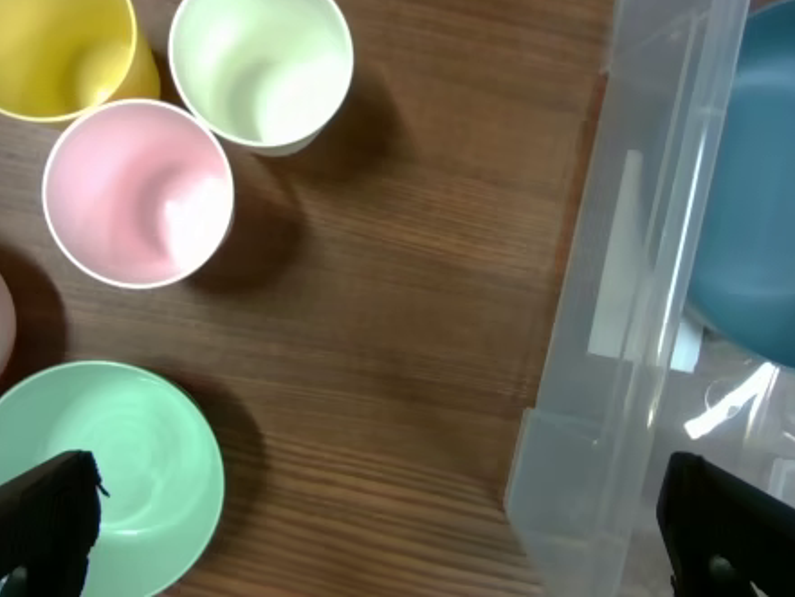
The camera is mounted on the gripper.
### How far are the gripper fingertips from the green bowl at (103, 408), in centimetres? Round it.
Something like 27 centimetres.

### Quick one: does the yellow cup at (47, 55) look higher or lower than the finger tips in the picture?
In the picture, the yellow cup at (47, 55) appears higher than the finger tips.

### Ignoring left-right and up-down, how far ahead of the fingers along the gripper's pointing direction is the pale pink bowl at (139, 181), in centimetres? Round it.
Close to 23 centimetres.

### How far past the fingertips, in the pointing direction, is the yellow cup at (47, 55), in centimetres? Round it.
The yellow cup at (47, 55): 24 centimetres.

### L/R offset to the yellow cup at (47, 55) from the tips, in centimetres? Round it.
Something like 17 centimetres to the left.

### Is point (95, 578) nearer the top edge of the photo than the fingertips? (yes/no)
No.

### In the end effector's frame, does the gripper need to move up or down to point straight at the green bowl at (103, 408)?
The gripper should go down.

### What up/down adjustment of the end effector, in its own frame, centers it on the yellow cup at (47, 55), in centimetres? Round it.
Move 4 centimetres up.

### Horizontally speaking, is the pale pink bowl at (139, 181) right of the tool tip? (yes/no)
No.

